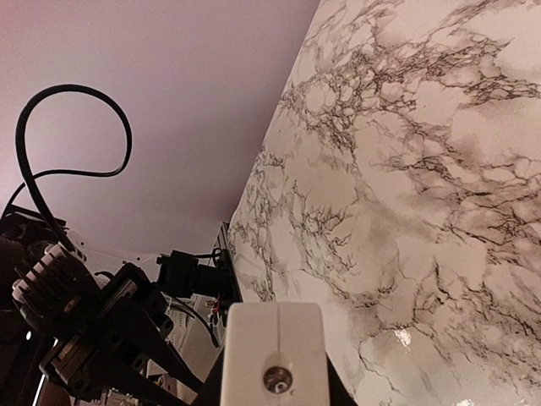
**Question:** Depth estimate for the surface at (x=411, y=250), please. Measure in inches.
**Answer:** 7.8in

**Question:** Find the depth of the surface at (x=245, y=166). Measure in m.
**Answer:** 0.718m

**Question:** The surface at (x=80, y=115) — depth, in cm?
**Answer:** 58.1cm

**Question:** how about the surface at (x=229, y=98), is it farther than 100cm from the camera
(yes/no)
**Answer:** no

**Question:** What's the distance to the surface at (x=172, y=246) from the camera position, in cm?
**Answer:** 78.8cm

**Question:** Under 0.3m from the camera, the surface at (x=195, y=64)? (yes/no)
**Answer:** no

